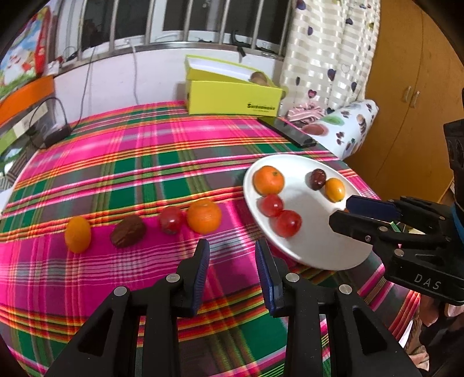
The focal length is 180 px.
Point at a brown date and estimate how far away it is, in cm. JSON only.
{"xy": [318, 177], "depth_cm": 24.8}
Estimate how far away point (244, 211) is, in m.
0.213
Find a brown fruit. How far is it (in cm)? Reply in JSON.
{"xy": [131, 229], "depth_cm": 15.1}
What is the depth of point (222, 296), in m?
0.139
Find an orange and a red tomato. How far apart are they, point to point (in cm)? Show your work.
Orange: pixel (268, 179), depth ≈ 21.2 cm
Red tomato: pixel (269, 204), depth ≈ 19.5 cm
Gap across the image ≈ 2.9 cm
Depth gap = 21.2 − 19.5 = 1.7 cm
Distance = √(gap across the image² + depth gap²) = √(2.9² + 1.7²) = 3.4 cm
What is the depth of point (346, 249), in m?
0.182
